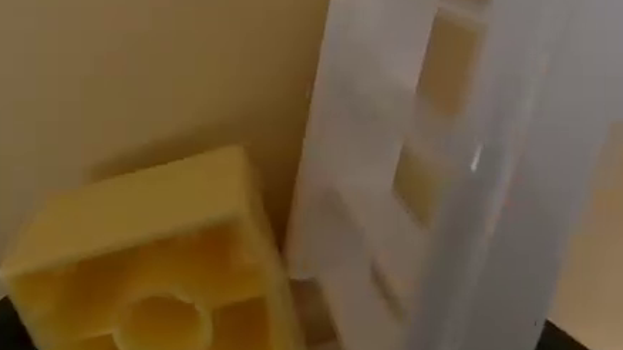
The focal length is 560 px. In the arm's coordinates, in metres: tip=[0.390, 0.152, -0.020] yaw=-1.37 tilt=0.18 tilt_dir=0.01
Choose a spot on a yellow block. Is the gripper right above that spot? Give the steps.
Yellow block: at (167, 325)
Spot straight below the gripper: (255, 305)
Offset right in the picture ~ -0.012 m
Offset up in the picture ~ 0.014 m (as if seen from straight overhead; perspective puts the point's pixel below the landing spot)
Picture right, in the arm's axes = (cos(yaw), sin(yaw)) = (cos(-1.37), sin(-1.37)) = (0.199, -0.980)
Picture up, in the arm's axes = (-sin(yaw), cos(yaw)) = (0.980, 0.199)
Move = offset right * picture right + offset up * picture up = -0.012 * (0.199, -0.980) + 0.014 * (0.980, 0.199) = (0.011, 0.015) m
New position = tip + move = (0.390, 0.152) + (0.011, 0.015) = (0.401, 0.167) m
Length of the move = sqrt(0.011**2 + 0.015**2) = 0.019 m
Lined up (within 0.02 m)? 0.019 < 0.02, so yes
